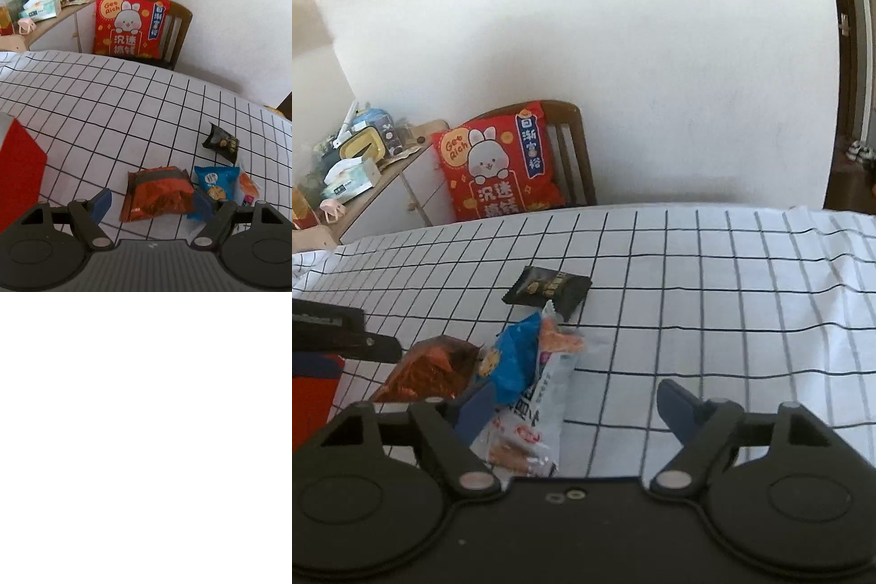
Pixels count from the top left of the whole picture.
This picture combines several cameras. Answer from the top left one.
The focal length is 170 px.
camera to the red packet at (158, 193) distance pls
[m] The red packet at (158, 193) sits about 0.184 m away.
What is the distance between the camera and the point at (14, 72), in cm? Close to 33.4 cm.
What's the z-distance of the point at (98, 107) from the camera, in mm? The depth is 298 mm.
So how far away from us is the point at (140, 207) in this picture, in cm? Roughly 18.0 cm from the viewpoint.
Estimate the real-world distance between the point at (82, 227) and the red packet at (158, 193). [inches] About 4.9 in apart.
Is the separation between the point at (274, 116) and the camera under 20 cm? No
